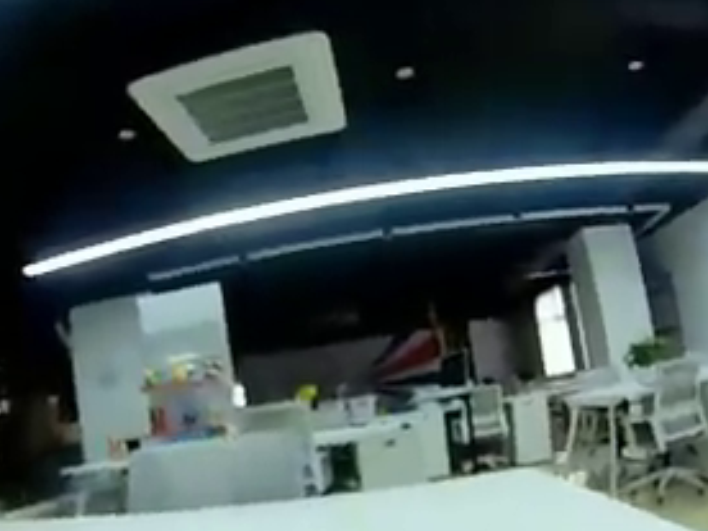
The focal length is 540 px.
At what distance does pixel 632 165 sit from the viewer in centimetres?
434.2

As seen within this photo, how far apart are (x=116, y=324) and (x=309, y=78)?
3792 millimetres

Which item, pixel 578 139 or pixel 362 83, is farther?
pixel 578 139

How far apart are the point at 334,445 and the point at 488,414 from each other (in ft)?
8.335

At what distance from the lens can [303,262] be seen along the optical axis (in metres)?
5.620

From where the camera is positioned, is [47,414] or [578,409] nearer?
[578,409]

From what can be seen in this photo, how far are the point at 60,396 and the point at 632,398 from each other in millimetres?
5122

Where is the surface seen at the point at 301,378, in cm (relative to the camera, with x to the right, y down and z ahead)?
(-50.9, 110.3, 521.5)

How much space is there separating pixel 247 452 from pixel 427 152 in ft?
9.941

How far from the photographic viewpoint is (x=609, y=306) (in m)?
5.629

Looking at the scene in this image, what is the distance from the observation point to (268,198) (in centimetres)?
411.7

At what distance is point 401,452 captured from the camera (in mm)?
3182

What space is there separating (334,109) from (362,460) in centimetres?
200.6

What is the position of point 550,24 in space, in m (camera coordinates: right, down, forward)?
(1.099, -1.311, 2.568)

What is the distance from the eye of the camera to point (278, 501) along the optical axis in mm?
1057

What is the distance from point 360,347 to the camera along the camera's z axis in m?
5.439

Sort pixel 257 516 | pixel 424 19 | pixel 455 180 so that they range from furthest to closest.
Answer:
pixel 455 180 > pixel 424 19 > pixel 257 516

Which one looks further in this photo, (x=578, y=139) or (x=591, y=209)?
(x=591, y=209)

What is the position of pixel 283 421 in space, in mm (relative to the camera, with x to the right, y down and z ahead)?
(-398, 902, 3025)

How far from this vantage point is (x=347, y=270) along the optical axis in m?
5.669

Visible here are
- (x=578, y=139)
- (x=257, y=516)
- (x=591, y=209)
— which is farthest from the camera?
(x=591, y=209)

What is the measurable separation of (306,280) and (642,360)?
3.353m

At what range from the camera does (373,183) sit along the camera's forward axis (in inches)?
165.13
